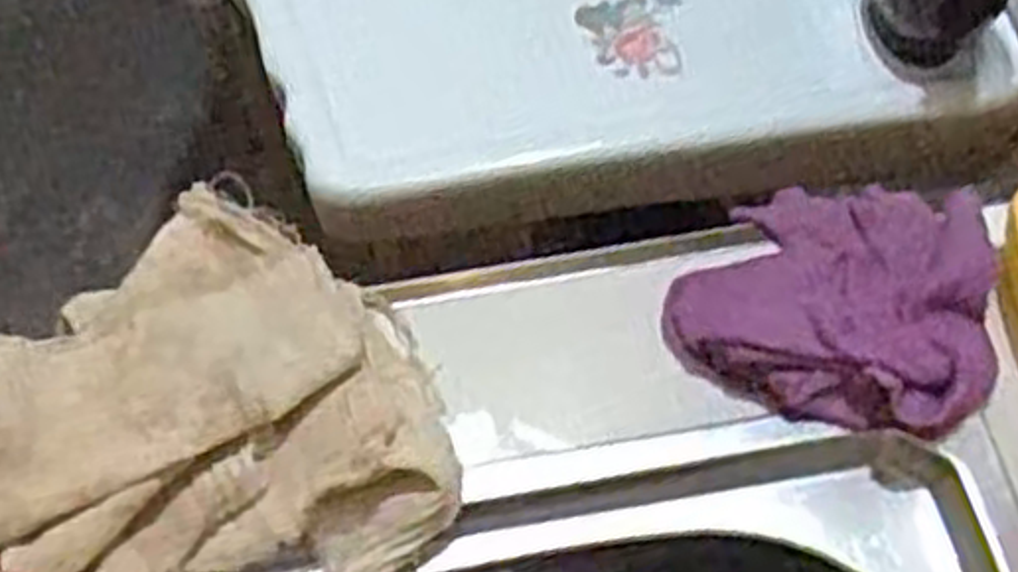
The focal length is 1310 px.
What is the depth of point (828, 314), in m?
0.578
